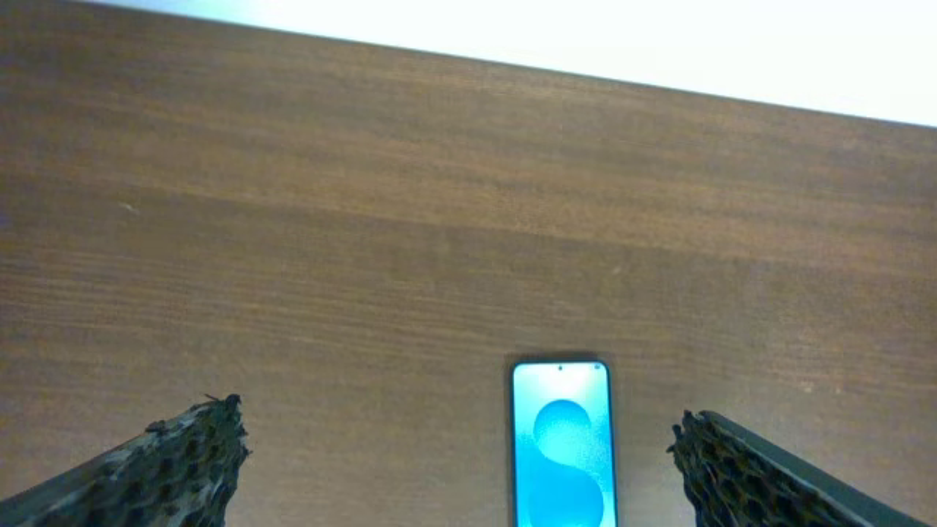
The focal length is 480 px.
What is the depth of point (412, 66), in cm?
40.4
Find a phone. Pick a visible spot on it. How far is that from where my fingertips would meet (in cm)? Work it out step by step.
Where the fingertips would meet: at (464, 432), depth ≈ 9.5 cm
Phone: at (561, 390), depth ≈ 35.7 cm
Forward = object depth − fingertip depth = 35.7 − 9.5 = 26.2 cm
Right of the fingertips ≈ 7.0 cm
Down from the fingertips ≈ 6.1 cm
Straight-line distance = √(forward² + right² + down²) = √(26.2² + 7.0² + 6.1²) = 27.8 cm
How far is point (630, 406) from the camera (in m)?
0.371
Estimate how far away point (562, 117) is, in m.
0.410
